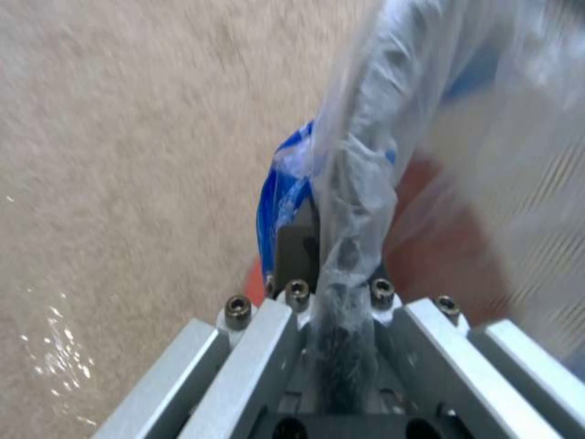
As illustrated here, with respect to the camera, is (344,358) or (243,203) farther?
(243,203)

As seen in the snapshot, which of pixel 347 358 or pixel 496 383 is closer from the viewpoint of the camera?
pixel 496 383

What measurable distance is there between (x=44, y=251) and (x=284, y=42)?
360mm

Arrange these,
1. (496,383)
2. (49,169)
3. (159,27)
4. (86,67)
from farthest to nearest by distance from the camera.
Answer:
(159,27) > (86,67) > (49,169) > (496,383)

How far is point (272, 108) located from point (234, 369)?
375 mm

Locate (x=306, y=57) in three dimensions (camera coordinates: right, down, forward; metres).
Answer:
(0.019, -0.185, 0.455)

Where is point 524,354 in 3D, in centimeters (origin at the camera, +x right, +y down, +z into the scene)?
(5.7, 2.5, 7.4)

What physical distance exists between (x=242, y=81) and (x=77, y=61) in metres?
0.20

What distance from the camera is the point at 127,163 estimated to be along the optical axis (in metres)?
0.34

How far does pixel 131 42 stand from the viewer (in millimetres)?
382

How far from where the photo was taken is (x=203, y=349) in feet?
0.26

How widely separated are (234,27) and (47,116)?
0.25 metres

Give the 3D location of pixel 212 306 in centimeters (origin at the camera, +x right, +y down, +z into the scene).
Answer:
(-9.1, 7.3, 33.5)

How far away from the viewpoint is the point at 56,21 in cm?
36.6

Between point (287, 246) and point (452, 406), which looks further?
point (287, 246)

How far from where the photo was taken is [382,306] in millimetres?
97

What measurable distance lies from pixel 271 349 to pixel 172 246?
0.29 metres

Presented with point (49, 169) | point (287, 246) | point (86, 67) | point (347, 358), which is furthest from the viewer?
point (86, 67)

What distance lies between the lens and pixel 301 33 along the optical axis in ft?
1.52

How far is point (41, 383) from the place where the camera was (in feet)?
0.91

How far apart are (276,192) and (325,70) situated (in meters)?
0.35

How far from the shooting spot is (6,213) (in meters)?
0.30

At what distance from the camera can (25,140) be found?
32.3 centimetres
